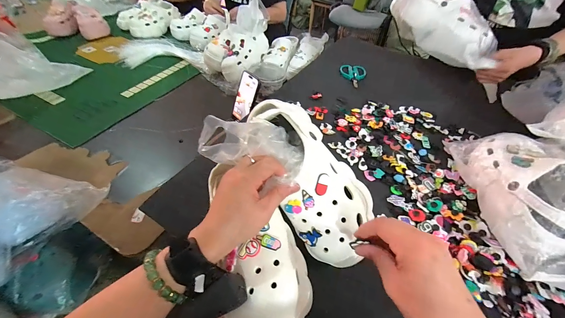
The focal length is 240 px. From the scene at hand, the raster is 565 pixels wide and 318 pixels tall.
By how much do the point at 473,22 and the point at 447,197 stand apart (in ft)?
1.584

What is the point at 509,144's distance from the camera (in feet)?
1.499

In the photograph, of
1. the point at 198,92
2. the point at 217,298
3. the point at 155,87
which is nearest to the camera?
the point at 217,298

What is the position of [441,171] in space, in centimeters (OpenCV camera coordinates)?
(33.5, 2.7, 50.4)

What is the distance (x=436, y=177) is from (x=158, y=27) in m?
1.282

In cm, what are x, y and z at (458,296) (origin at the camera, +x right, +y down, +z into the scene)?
(14.9, 11.7, 20.2)

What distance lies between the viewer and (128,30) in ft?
3.582

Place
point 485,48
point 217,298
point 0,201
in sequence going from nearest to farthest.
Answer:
point 217,298 → point 0,201 → point 485,48

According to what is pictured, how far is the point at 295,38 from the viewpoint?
3.282ft

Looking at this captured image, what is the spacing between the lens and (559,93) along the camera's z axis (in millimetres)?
595

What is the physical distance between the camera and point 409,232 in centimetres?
23.0

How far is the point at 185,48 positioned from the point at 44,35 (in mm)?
598

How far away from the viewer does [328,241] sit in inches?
12.79

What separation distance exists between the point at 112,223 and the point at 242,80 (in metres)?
0.482

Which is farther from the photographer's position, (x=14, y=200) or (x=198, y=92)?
(x=198, y=92)

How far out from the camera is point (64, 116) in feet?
2.472

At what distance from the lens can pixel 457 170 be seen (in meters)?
0.496

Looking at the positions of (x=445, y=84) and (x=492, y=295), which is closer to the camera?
(x=492, y=295)

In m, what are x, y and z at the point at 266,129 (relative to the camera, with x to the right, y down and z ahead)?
(-0.022, -0.041, 0.324)

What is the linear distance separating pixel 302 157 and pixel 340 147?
26.0 cm

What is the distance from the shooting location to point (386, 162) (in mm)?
521

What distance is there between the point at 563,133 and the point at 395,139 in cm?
27.3

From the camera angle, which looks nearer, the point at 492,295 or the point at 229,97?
the point at 492,295
